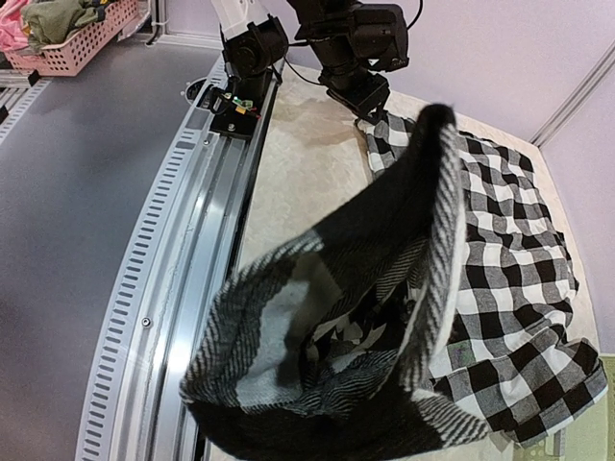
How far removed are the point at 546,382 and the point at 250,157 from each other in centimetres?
52.2

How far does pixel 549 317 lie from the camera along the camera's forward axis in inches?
15.43

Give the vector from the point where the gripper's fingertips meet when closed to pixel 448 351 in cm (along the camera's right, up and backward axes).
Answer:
(18.4, -11.1, -29.7)

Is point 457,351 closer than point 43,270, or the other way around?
point 43,270

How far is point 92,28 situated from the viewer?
18.14 inches

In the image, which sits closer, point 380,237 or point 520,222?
point 380,237

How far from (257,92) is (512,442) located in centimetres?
66.6

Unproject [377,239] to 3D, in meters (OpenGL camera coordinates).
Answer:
(0.014, -0.002, -0.069)

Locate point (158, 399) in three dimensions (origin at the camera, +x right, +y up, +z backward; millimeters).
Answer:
(-159, -179, -288)

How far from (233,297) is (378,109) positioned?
0.50 m

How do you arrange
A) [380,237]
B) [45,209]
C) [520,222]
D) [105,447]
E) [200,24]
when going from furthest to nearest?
[200,24]
[520,222]
[45,209]
[105,447]
[380,237]

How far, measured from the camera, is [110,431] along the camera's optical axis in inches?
10.05

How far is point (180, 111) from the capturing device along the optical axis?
0.49 m

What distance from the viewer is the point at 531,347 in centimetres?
35.6

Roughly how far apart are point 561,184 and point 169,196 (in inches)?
34.55

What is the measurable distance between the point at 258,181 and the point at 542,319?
474 mm

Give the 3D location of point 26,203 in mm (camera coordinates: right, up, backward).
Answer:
(-409, 38, -351)

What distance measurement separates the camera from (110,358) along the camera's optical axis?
0.965 feet

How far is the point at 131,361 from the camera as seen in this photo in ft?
0.98

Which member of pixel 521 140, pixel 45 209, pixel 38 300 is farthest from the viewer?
pixel 521 140

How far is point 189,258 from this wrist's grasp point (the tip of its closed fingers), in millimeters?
318

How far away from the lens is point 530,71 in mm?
594

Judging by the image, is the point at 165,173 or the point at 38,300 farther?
the point at 165,173

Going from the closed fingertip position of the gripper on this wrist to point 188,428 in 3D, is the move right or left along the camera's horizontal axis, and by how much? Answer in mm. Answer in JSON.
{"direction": "left", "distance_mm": 126}

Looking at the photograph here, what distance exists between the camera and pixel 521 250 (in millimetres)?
507

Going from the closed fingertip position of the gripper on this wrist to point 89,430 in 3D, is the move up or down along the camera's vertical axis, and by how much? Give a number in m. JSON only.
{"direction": "down", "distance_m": 0.162}

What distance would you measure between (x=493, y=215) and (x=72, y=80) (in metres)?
0.85
